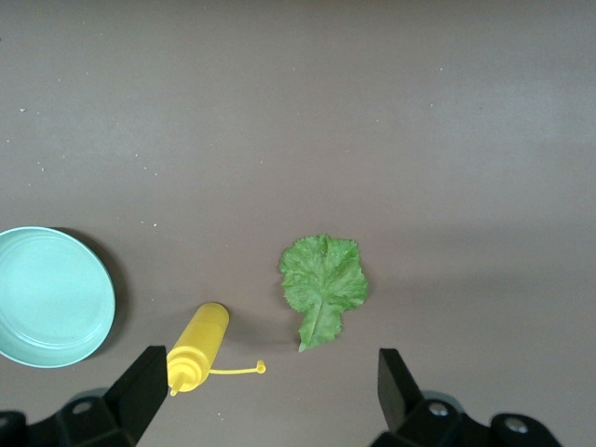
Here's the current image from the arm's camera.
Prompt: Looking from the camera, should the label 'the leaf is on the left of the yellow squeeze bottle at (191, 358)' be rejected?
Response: yes

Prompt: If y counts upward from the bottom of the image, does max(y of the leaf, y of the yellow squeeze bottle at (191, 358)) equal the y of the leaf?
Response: yes

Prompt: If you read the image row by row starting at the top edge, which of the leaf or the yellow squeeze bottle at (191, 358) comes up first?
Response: the leaf

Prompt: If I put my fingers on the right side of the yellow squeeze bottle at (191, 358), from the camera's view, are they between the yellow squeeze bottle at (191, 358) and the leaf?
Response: yes

